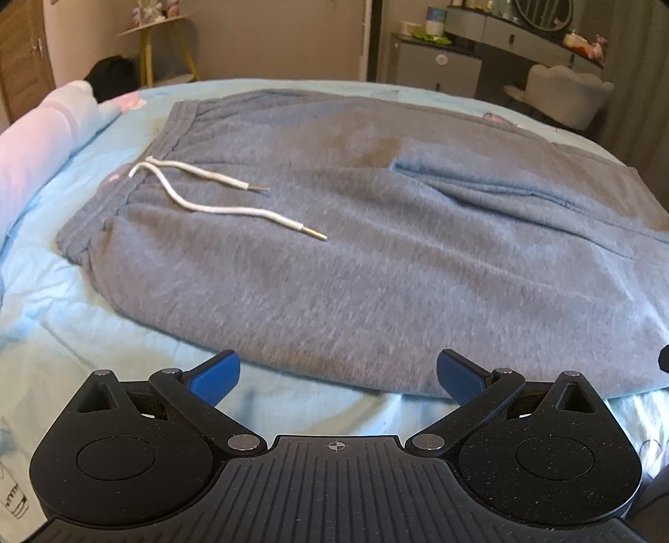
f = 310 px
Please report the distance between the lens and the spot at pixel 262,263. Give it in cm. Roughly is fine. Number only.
24
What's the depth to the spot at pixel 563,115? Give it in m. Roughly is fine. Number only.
1.02
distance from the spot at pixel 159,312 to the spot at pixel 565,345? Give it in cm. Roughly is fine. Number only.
32
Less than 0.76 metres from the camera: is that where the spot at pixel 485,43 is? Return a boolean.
false
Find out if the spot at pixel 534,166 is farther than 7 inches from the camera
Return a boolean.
true
